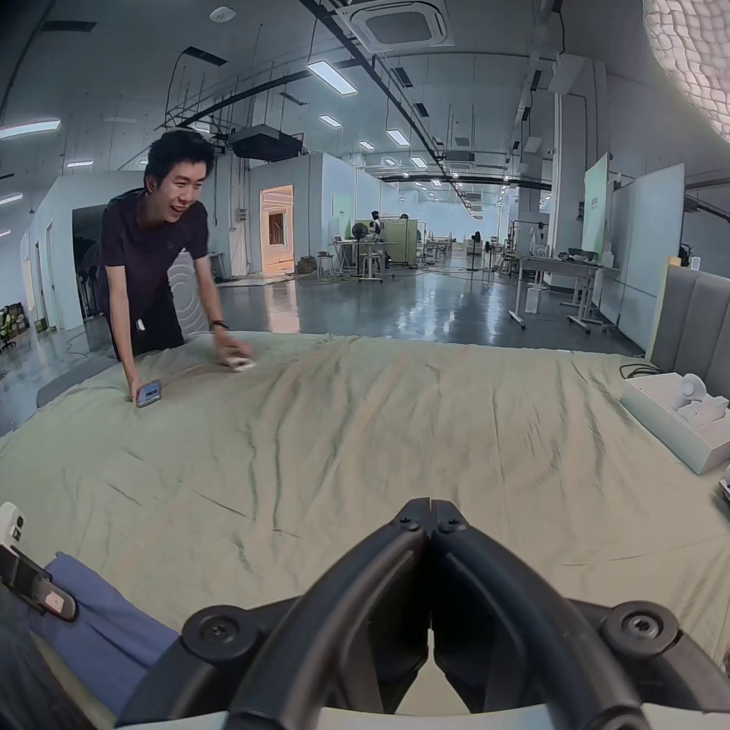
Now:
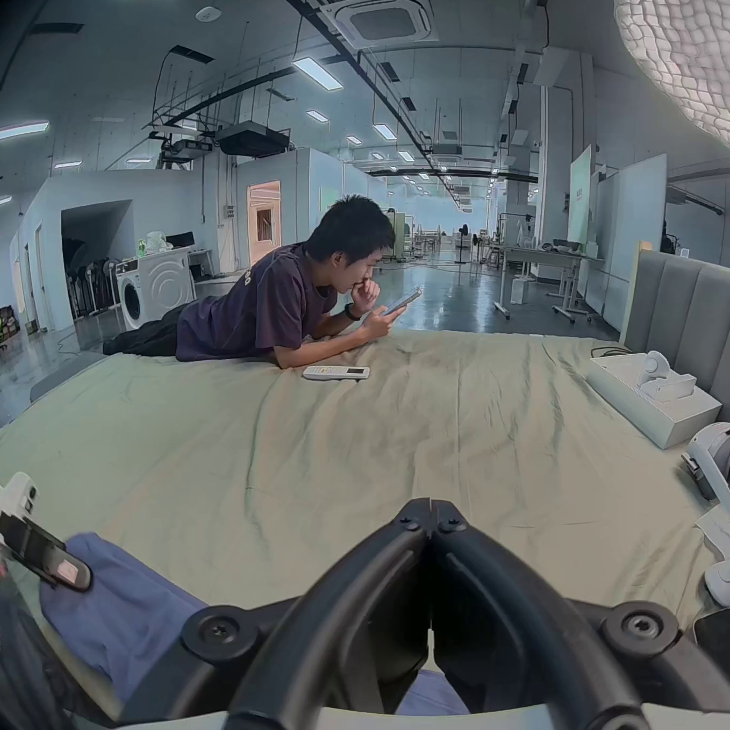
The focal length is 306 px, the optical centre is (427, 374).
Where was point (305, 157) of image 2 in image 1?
[318, 162]
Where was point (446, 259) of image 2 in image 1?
[458, 267]
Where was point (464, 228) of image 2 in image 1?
[476, 235]
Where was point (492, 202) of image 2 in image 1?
[503, 209]
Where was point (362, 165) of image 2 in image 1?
[374, 171]
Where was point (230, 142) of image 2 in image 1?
[243, 145]
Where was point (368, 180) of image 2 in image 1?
[380, 185]
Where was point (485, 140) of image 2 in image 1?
[498, 146]
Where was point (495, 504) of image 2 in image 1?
[546, 542]
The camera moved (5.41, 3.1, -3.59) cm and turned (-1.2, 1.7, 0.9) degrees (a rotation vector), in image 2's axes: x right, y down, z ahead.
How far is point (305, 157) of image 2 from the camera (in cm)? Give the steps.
In image 1: (318, 162)
Lens distortion: too large to triangulate
Estimated depth ≈ 563.8 cm
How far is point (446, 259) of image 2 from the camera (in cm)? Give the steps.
In image 1: (458, 267)
Lens distortion: small
With the camera's turn undone = (458, 267) rotated by (1.2, -1.7, -0.9) degrees = (447, 260)
Parallax in x = 447 - 446 = 1 px, too small to triangulate
Estimated depth ≈ 639.7 cm
